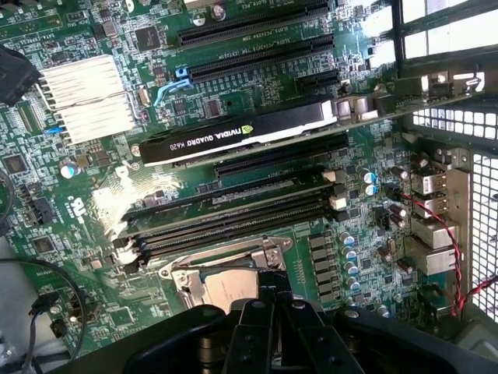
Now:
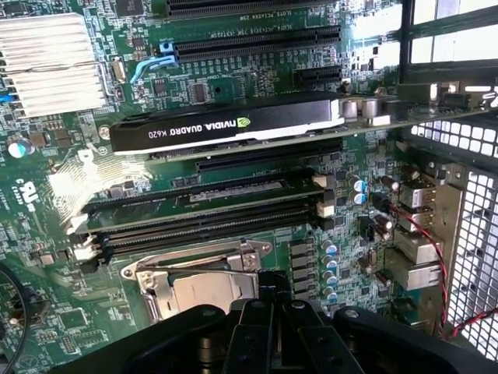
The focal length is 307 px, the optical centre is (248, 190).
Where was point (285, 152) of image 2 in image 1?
[295, 152]
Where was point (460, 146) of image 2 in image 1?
[456, 130]
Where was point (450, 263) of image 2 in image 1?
[467, 246]
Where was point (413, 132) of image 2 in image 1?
[415, 122]
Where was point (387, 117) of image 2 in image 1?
[375, 111]
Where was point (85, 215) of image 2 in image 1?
[125, 223]
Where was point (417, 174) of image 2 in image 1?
[425, 162]
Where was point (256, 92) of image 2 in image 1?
[263, 101]
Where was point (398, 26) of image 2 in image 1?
[390, 26]
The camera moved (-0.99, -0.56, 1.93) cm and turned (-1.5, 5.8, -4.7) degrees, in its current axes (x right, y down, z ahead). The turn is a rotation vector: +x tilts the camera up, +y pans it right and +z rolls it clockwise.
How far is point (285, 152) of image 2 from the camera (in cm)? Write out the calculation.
Same point in image 1: (295, 152)
Lens distortion: small
With the camera's turn undone = (295, 152) rotated by (1.5, -5.8, 4.7) degrees = (267, 147)
Disparity in x = 267 − 285 = -18 px
Pixels from centre = 267 − 248 = 19 px
Depth = (focal length × move right − pixels from centre × move ahead) / disparity = (307 × (-0.99) − 19 × 1.93) / (-18) = (-303.93 − 36.67) / (-18) = -340.6 / (-18) = 18.9 cm
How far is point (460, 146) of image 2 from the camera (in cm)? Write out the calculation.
Same point in image 1: (456, 130)
Lens distortion: small
With the camera's turn undone = (456, 130) rotated by (1.5, -5.8, 4.7) degrees = (418, 141)
Disparity in x = 418 − 460 = -42 px
Pixels from centre = 418 − 248 = 170 px
Depth = (focal length × move right − pixels from centre × move ahead) / disparity = (307 × (-0.99) − 170 × 1.93) / (-42) = (-303.93 − 328.1) / (-42) = -632.03 / (-42) = 15.0 cm
